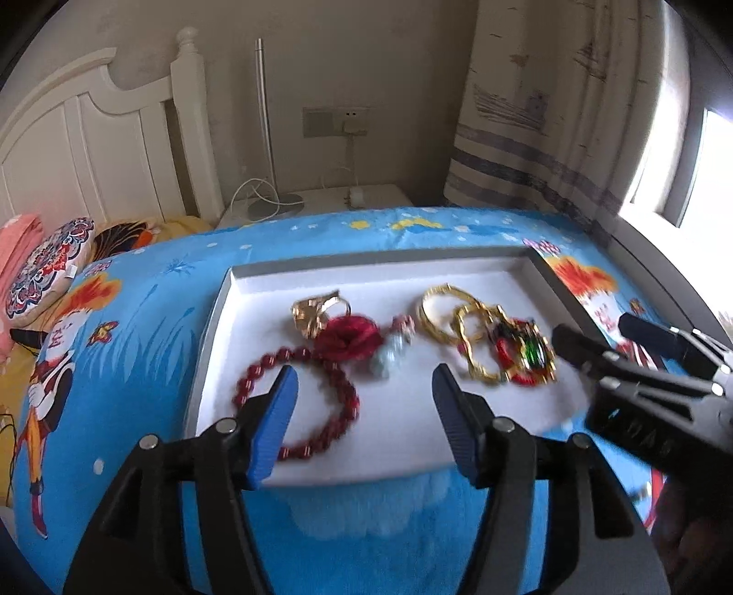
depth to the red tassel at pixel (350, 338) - 0.179 m
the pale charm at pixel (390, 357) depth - 0.174 m
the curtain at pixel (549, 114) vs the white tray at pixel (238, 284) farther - The curtain
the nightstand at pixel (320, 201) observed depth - 0.705 m
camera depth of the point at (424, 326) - 0.210 m
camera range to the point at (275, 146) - 0.672 m
